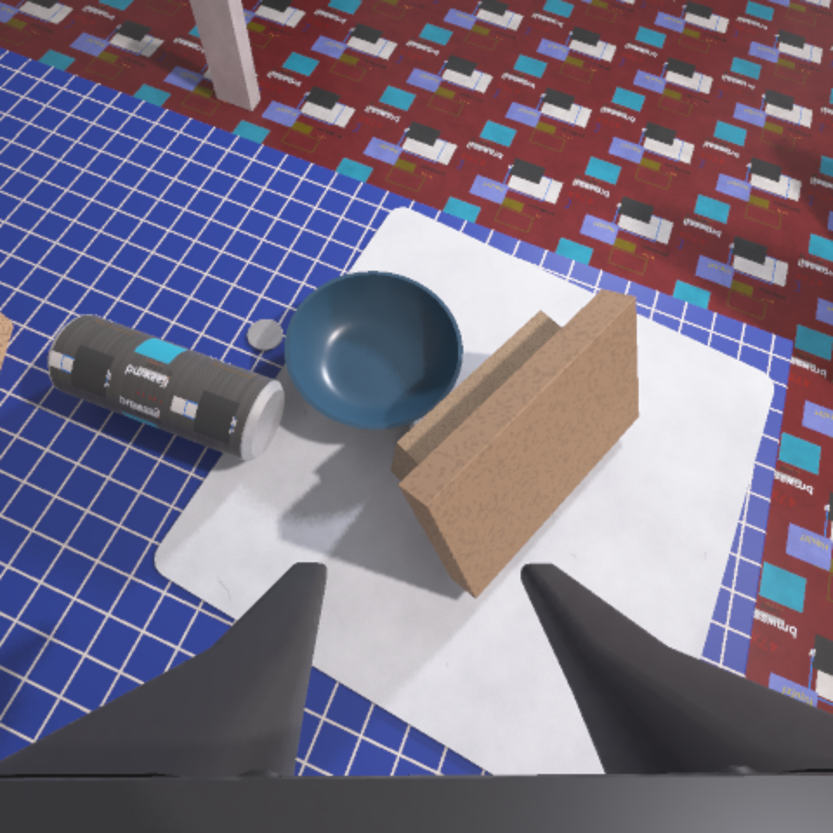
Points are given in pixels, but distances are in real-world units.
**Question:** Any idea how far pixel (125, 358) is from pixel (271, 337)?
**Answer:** 101 mm

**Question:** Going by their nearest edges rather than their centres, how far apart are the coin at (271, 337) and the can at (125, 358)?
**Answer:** 36 mm

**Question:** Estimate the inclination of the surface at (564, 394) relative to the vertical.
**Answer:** 33°

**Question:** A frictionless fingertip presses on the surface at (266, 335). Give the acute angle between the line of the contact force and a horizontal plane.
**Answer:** 90°

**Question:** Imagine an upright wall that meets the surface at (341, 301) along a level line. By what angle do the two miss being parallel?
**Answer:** 38°

